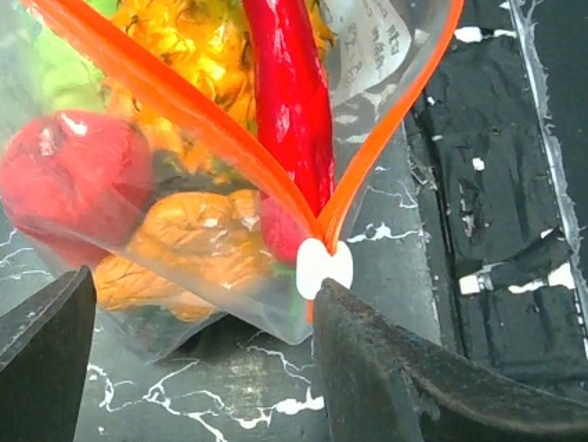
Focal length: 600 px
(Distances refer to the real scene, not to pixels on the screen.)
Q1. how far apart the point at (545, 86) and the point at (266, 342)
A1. 231mm

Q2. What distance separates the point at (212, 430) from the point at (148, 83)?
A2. 263mm

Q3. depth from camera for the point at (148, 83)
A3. 141mm

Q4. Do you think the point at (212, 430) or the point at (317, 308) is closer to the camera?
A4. The point at (317, 308)

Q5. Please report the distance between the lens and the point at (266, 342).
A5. 362mm

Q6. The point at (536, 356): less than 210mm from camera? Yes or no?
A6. No

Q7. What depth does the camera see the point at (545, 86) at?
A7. 387mm

